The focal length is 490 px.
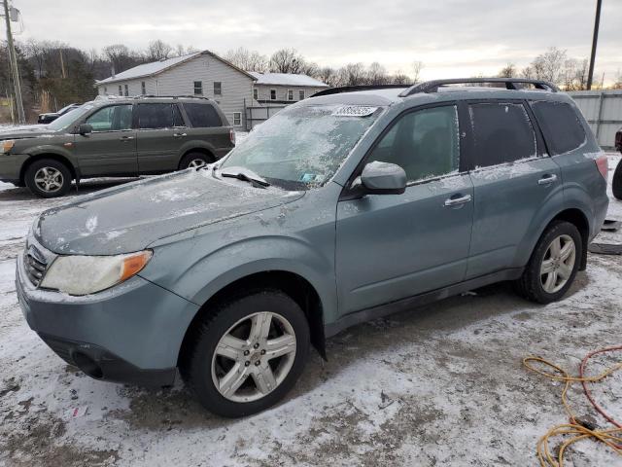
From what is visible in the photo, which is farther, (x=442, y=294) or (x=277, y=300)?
(x=442, y=294)

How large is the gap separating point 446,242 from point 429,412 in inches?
45.1

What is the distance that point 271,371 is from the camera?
2.86 m

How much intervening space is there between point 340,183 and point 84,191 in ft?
28.5

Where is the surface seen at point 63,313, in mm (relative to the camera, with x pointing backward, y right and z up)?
(-2354, -1190, -386)

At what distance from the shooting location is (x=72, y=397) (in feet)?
9.77

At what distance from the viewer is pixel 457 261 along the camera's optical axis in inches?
138

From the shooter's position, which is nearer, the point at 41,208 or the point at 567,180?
the point at 567,180

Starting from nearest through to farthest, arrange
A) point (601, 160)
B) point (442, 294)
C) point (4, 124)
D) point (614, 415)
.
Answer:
1. point (614, 415)
2. point (442, 294)
3. point (601, 160)
4. point (4, 124)

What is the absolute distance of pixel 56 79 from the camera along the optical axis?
50.9 metres

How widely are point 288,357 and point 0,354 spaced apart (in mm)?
2137

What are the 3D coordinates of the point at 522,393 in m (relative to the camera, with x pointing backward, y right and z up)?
(-3.00, 1.30, -0.98)

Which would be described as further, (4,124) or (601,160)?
(4,124)

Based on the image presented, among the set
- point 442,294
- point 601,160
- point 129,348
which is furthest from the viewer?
point 601,160

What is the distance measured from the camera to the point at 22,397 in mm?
2973

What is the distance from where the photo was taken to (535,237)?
3963mm

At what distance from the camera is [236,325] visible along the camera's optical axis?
263 centimetres

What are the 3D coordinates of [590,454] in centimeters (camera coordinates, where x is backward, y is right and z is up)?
(-249, 142, -112)

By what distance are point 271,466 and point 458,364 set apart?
1.53 metres

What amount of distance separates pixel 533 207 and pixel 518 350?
1.12 m

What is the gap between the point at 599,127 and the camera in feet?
61.1

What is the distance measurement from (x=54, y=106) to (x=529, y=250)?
175ft

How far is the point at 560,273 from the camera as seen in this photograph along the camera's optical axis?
4332 millimetres
